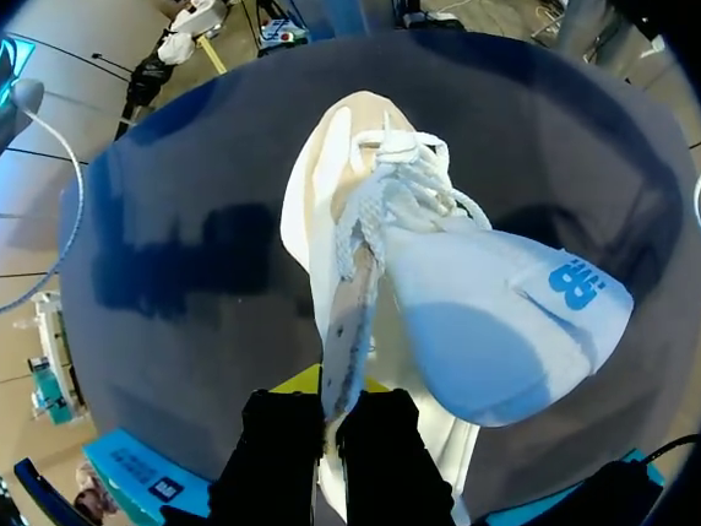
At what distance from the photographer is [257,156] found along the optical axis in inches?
9.70

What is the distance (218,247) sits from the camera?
25.7 centimetres

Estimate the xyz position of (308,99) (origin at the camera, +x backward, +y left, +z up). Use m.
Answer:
(-0.235, 0.042, 0.174)

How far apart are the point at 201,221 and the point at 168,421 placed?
1.110 ft

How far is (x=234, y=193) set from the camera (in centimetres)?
25.2

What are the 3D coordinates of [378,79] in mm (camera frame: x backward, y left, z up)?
(-221, -32, 192)

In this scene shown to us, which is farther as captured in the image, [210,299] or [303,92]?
[210,299]

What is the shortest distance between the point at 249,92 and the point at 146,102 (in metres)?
2.036

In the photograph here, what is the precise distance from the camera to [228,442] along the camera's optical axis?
26.5cm

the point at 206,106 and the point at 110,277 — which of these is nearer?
the point at 206,106

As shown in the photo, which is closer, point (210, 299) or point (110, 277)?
point (210, 299)

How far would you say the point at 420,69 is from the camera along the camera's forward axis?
0.695ft

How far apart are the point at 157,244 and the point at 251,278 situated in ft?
0.547

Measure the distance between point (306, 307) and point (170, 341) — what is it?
21.4cm

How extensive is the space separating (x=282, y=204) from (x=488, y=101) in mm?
240

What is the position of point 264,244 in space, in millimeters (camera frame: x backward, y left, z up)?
(-247, 85, 18)

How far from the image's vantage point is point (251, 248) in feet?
0.818

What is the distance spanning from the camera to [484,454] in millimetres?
205

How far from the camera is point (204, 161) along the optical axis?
0.855 feet

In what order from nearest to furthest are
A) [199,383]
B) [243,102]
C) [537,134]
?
[537,134] → [243,102] → [199,383]

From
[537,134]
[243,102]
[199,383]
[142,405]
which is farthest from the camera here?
[142,405]

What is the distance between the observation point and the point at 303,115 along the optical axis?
0.774 feet

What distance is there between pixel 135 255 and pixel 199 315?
163 millimetres
